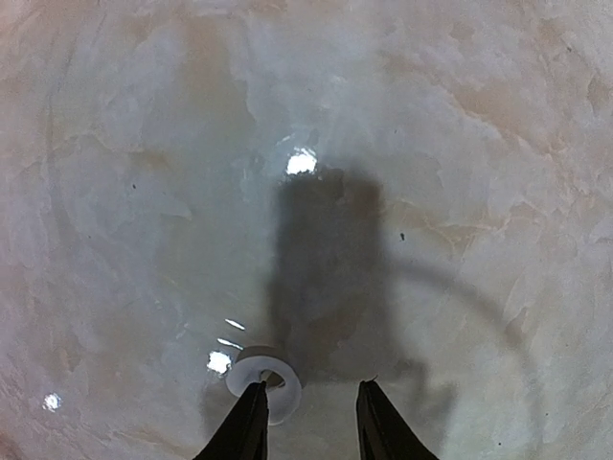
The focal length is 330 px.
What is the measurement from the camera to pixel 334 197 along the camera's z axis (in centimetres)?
11.0

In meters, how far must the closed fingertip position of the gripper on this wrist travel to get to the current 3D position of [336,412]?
0.04

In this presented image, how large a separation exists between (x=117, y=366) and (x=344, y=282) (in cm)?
10.6

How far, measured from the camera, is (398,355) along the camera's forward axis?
0.379 feet

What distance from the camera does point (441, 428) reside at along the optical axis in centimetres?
11.9

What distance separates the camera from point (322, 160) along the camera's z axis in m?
0.11

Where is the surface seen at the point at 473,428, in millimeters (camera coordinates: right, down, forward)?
(77, 94, 119)

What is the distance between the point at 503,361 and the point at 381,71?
0.13 metres

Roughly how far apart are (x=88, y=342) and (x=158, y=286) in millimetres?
51

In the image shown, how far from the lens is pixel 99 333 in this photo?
0.12 metres

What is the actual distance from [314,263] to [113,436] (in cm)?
13.9

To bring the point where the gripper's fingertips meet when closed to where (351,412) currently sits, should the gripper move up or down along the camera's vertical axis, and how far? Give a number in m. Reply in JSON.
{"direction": "down", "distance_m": 0.022}

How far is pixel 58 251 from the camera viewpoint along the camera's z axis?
4.49 inches

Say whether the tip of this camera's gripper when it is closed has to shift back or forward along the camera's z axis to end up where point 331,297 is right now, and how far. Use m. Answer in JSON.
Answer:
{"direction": "forward", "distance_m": 0.020}

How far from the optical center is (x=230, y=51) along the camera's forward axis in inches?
4.16

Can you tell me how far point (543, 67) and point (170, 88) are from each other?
154 millimetres

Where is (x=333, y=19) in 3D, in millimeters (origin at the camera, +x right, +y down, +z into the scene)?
(10, -77, 104)

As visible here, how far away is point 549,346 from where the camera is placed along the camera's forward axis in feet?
0.38

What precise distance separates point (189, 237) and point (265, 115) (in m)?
0.05

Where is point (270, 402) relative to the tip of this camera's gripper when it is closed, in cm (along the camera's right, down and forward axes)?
(-1.6, 1.6, 2.4)

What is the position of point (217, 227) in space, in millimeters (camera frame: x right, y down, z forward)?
(-32, 0, 112)

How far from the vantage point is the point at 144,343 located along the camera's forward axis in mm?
117
